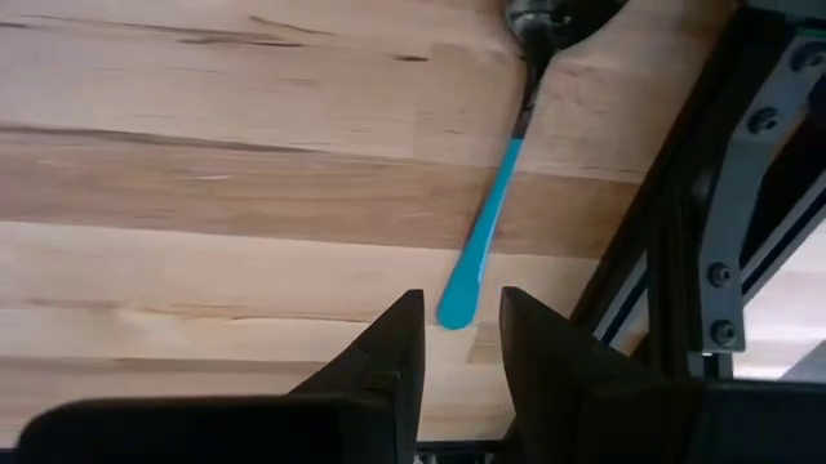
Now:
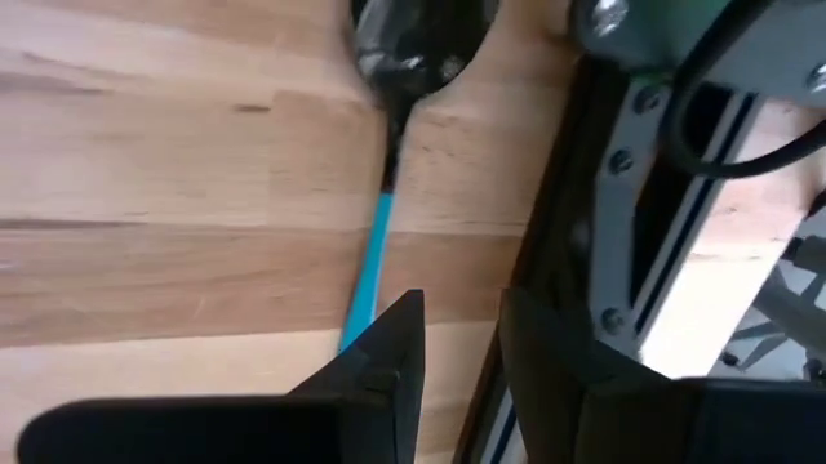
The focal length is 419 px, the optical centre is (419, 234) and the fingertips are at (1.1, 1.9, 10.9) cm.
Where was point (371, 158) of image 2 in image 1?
[506, 105]
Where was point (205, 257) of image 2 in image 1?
[359, 181]
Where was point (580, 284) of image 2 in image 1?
[693, 234]
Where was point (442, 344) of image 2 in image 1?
[545, 274]
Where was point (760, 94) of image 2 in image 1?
out of view
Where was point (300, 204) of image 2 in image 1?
[439, 142]
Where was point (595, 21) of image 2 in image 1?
out of view
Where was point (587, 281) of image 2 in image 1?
[700, 235]
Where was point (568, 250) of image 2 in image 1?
[684, 203]
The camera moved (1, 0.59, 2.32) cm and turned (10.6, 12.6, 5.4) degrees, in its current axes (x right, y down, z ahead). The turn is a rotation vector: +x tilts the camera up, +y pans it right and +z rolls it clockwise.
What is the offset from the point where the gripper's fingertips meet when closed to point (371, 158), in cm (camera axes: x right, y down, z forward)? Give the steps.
Match in image 1: (506, 105)
Lens distortion: small
With the camera's turn undone = (506, 105) rotated by (-10.6, -12.6, -5.4) degrees = (403, 185)
Shift in x = 403 - 371 = 32 px
Pixels from centre = 403 - 419 = -16 px
Depth = (focal length * move right - pixels from centre * move ahead) / shift = (419 * 1 - (-16) * 2.32) / 32 = (419 - (-37.12)) / 32 = 456.12 / 32 = 14.3 cm
Right of the camera = (x - centre x) * depth / focal length = (371 - 419) * 14.3 / 419 = -1.6 cm
Down from the camera = (y - centre y) * depth / focal length = (158 - 234) * 14.3 / 419 = -2.6 cm
Offset = (right, down, depth) - fingertips = (-1.6, -2.6, 14.3) - (1.1, 1.9, 10.9) = (-2.7, -4.5, 3.4) cm
If I closed now, would that point be between the fingertips? no
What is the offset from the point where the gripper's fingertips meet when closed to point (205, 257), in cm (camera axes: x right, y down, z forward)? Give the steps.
Match in image 1: (359, 181)
Lens distortion: small
With the camera's turn undone = (359, 181) rotated by (-10.6, -12.6, -5.4) degrees = (259, 269)
Shift in x = 259 - 205 = 54 px
Pixels from centre = 259 - 419 = -160 px
Depth = (focal length * move right - pixels from centre * move ahead) / shift = (419 * 1 - (-160) * 2.32) / 54 = (419 - (-371.2)) / 54 = 790.2 / 54 = 14.6 cm
Right of the camera = (x - centre x) * depth / focal length = (205 - 419) * 14.6 / 419 = -7.5 cm
Down from the camera = (y - centre y) * depth / focal length = (257 - 234) * 14.6 / 419 = 0.8 cm
Offset = (right, down, depth) - fingertips = (-7.5, 0.8, 14.6) - (1.1, 1.9, 10.9) = (-8.6, -1.1, 3.7) cm
If I closed now, would that point be between the fingertips? no
